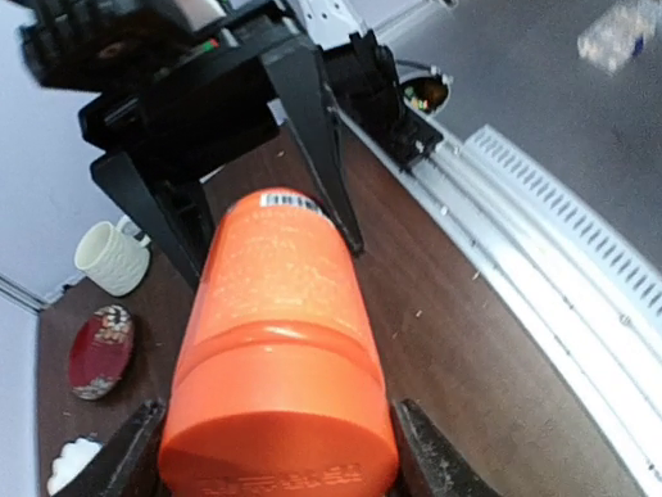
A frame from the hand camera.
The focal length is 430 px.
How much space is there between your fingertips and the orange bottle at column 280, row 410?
3.0cm.
